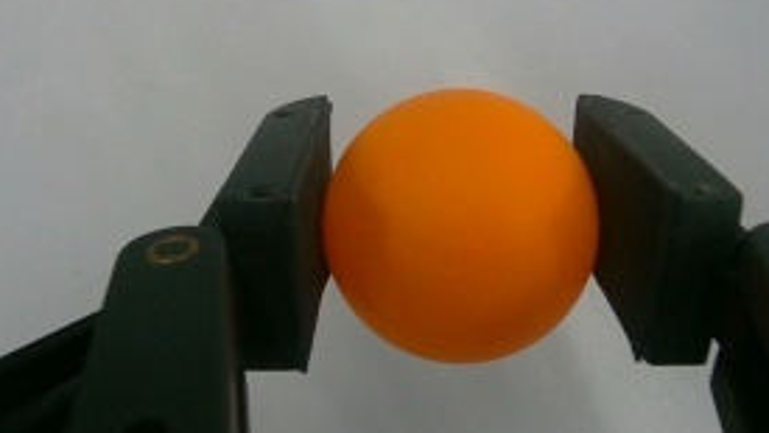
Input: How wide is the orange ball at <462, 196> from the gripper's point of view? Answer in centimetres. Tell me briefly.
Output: Best guess: 4.2 cm.
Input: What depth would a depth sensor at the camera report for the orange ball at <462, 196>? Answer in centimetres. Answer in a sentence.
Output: I'd say 8.8 cm.
